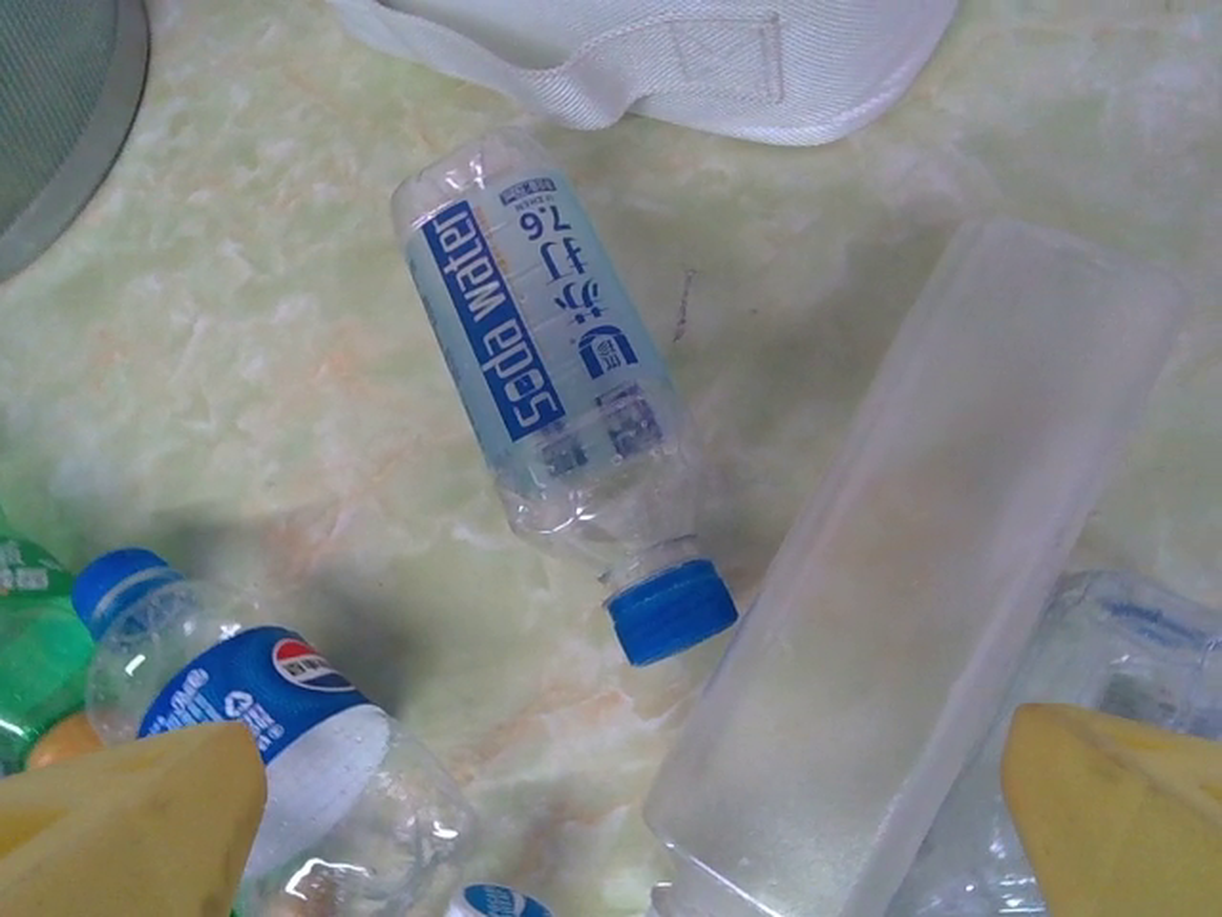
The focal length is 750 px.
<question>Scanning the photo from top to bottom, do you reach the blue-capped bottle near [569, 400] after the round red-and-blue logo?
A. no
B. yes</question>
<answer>A</answer>
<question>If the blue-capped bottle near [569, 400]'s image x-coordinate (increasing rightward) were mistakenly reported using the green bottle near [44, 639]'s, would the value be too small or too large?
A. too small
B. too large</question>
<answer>A</answer>
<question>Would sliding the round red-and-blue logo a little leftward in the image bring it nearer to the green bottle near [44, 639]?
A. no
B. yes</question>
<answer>B</answer>
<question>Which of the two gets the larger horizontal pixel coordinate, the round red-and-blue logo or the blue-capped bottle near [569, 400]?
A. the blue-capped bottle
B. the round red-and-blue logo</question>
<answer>A</answer>
